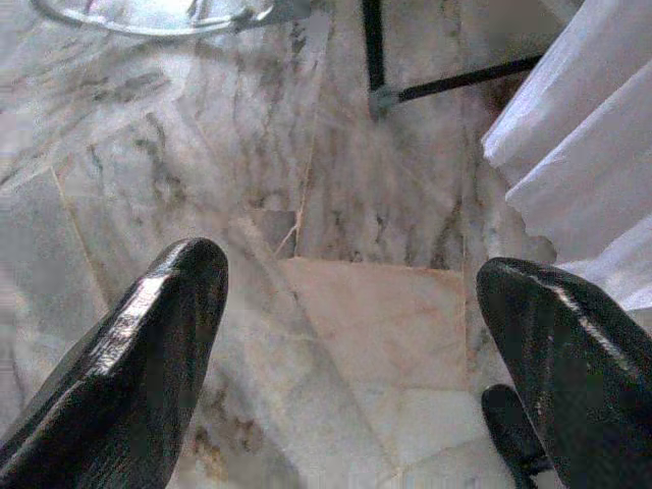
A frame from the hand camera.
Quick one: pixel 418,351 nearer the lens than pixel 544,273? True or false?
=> False.
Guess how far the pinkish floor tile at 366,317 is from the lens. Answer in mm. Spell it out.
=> Seven hundred thirty-seven millimetres.
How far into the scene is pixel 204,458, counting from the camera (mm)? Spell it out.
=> Six hundred seventy-one millimetres.
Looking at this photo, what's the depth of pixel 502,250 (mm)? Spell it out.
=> Seven hundred sixty-seven millimetres.
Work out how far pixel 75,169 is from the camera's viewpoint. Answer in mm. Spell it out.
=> Eight hundred sixty-nine millimetres.
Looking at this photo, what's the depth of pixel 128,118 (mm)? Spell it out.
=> Nine hundred eight millimetres.
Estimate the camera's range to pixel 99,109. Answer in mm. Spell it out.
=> Nine hundred twenty-one millimetres.
